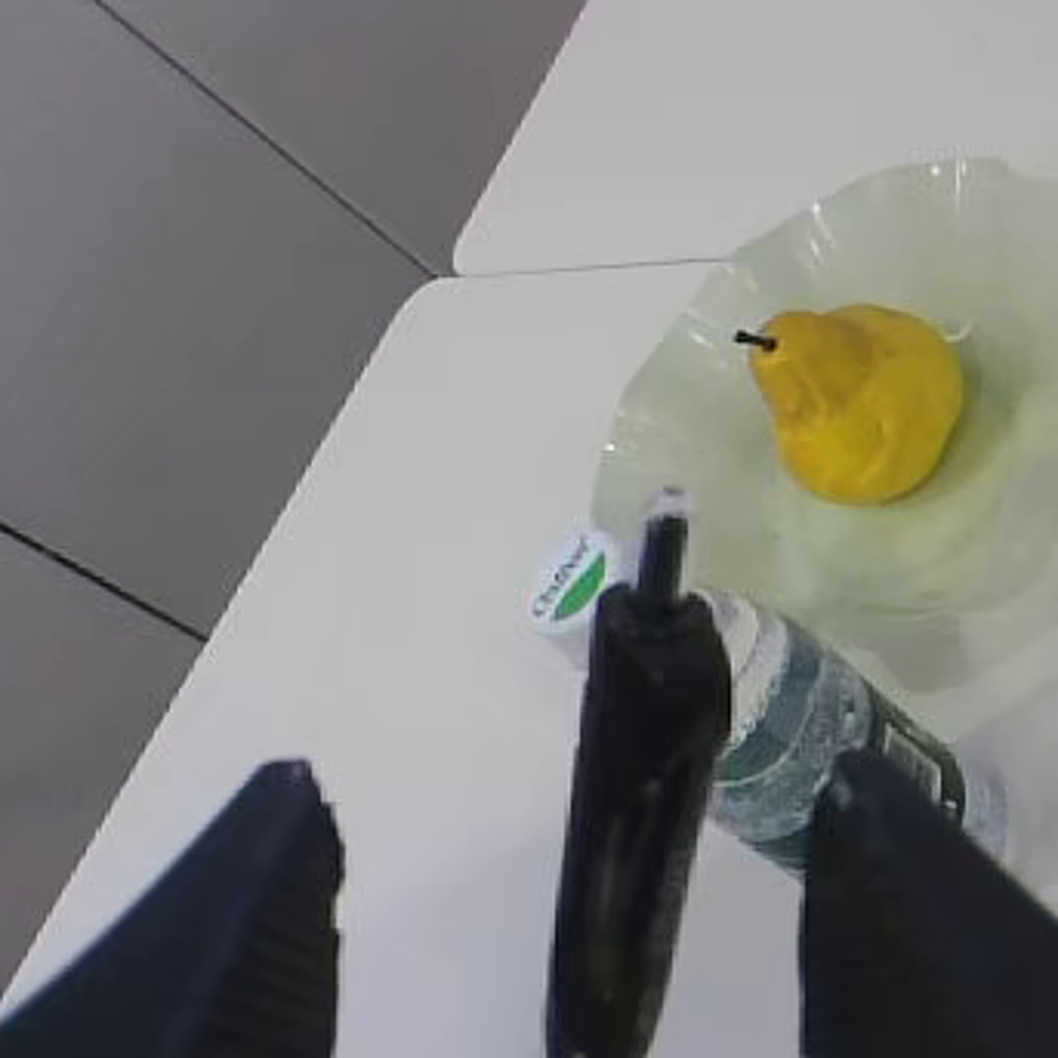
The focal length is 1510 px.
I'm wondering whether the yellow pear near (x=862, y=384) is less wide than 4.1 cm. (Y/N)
N
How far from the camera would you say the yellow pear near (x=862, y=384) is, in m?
Around 0.532 m.
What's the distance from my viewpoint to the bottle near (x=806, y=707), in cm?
Roughly 40.1 cm from the viewpoint.
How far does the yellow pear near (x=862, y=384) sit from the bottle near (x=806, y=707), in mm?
About 166 mm apart.
